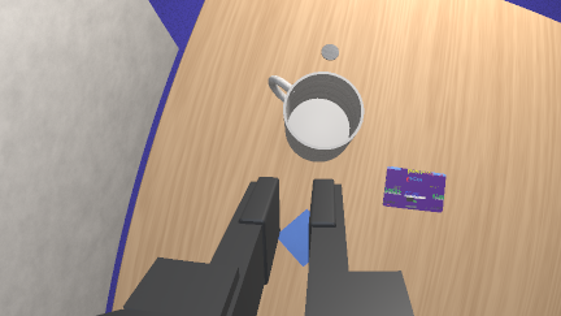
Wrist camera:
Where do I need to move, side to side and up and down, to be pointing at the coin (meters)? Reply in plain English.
0.015 metres right and 0.035 metres up in the tool frame.
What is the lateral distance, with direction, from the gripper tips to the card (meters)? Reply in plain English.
It's 0.130 metres right.
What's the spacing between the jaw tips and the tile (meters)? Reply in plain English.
About 0.351 metres from the tile.
